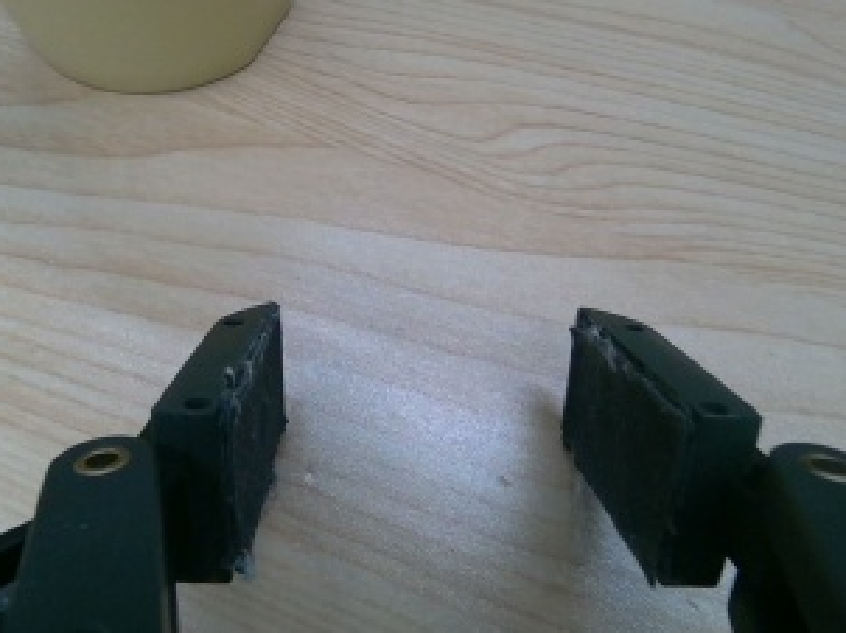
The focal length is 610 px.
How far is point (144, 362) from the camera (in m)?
0.11
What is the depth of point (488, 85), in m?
0.15
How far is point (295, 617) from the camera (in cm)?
9.3
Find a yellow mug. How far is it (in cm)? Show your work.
Position in the image: (127, 46)
Edge pixels: (32, 44), (264, 44)
Apparent span = 264 − 32 = 232 px
Real span ≈ 5.6 cm
Depth = focal length × real span / apparent span = 610 × 5.6 / 232 = 14.7 cm
